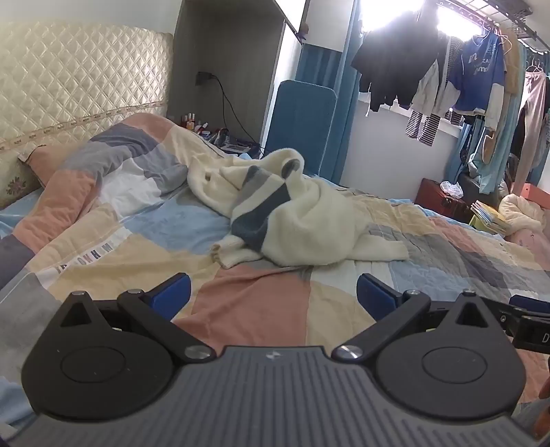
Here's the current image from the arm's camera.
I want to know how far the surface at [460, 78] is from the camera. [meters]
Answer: It's about 1.235 meters away.
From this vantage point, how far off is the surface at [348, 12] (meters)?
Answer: 1.666 meters or so.
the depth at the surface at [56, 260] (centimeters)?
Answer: Approximately 30.9 centimeters.
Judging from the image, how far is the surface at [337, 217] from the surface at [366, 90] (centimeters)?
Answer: It's about 165.3 centimeters.
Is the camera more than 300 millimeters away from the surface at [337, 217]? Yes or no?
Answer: Yes
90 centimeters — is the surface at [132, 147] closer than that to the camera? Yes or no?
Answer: Yes
